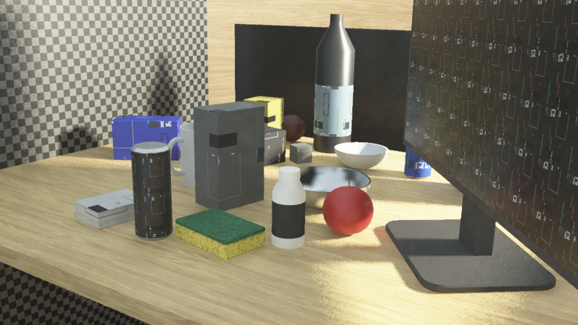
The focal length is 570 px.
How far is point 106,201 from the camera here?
0.890 metres

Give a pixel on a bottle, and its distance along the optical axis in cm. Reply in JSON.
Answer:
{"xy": [288, 209], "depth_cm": 78.2}

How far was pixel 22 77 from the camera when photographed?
1.157 metres

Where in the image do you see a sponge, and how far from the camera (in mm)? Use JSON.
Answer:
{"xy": [220, 233], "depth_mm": 775}

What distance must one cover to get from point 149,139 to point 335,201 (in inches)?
21.60

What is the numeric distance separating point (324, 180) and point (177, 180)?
0.933 ft

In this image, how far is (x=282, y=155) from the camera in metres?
1.235

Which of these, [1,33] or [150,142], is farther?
[1,33]

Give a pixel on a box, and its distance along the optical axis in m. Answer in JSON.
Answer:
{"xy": [229, 155], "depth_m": 0.921}

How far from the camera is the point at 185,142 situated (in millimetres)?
1042

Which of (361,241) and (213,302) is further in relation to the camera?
(361,241)

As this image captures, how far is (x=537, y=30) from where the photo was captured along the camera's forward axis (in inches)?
22.70

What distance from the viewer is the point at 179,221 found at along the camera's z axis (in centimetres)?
81.5

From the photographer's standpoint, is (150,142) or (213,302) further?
(150,142)

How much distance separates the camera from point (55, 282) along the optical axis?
742 millimetres

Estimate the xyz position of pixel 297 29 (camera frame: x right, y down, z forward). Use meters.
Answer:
(0.025, -0.373, 1.619)

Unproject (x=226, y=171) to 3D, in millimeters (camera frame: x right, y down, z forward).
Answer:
(-100, 14, 924)

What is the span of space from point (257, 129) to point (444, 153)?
0.304 m

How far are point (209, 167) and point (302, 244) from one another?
218 mm

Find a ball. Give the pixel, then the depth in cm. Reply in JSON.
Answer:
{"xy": [293, 128], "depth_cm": 139.5}

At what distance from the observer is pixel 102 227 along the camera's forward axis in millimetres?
854
